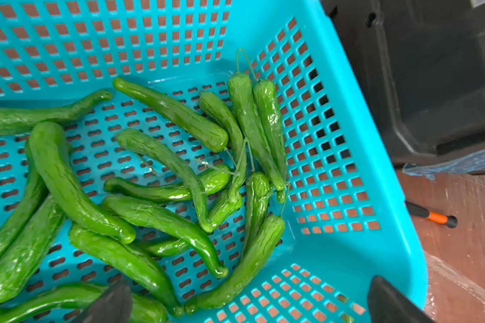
Input: If the teal basket near (46, 12) gets towed away from the middle of the image, which side goes last, right or left?
A. left
B. right
Output: B.
Input: Is a small rightward camera yaw a good way to centre the teal basket near (46, 12)?
A. yes
B. no
Output: B.
